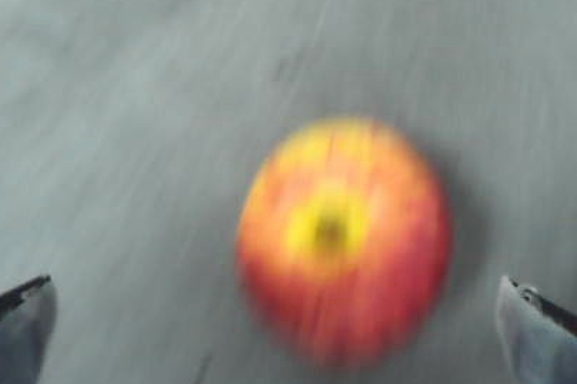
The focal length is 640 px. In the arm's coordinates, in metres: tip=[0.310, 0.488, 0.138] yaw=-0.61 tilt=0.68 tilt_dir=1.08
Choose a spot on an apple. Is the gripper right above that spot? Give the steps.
Apple: at (344, 223)
Going straight down, the gripper lands at: (308, 318)
Offset right in the image ≈ 0.011 m
Offset up in the image ≈ 0.027 m
Image right, in the arm's axes = (cos(yaw), sin(yaw)) = (cos(-0.61), sin(-0.61)) = (0.820, -0.573)
Image up, in the arm's axes = (-sin(yaw), cos(yaw)) = (0.573, 0.820)
Move = offset right × image right + offset up × image up = 0.011 × (0.820, -0.573) + 0.027 × (0.573, 0.820) = (0.024, 0.016) m
New position = tip + move = (0.310, 0.488) + (0.024, 0.016) = (0.334, 0.504) m
Length of the move = √(0.024² + 0.016²) = 0.029 m
Lined up (within 0.02 m)? 0.029 ≥ 0.02, so no
